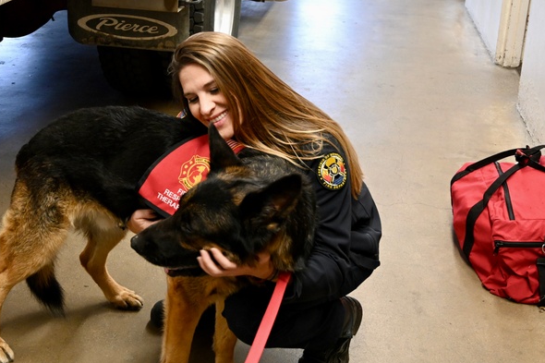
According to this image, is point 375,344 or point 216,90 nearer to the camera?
point 216,90

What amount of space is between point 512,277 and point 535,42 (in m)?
2.37

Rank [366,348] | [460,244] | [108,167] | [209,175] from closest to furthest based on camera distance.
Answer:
1. [209,175]
2. [108,167]
3. [366,348]
4. [460,244]

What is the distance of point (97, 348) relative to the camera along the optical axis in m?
2.75

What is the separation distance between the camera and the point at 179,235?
6.37ft

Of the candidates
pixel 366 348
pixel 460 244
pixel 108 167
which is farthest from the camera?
pixel 460 244

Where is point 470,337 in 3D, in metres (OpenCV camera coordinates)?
(0.75, 0.60, 2.98)

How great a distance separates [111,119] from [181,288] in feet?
2.06

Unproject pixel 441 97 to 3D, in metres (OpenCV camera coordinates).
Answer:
(1.25, -0.62, 5.71)

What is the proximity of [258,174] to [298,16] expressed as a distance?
622cm

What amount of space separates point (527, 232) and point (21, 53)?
176 inches

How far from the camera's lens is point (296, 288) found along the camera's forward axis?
83.0 inches

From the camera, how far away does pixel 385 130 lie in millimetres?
4980

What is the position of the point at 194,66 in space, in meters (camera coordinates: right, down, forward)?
(-0.23, -0.35, 2.27)

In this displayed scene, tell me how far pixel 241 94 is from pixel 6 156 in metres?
2.37

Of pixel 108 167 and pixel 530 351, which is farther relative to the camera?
pixel 530 351

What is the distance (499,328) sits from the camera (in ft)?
10.0

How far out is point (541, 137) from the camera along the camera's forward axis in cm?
468

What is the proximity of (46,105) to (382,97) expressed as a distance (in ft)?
7.86

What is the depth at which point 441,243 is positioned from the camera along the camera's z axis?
366 cm

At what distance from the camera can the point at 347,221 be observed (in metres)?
2.27

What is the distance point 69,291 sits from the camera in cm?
308

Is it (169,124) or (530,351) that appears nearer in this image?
(169,124)
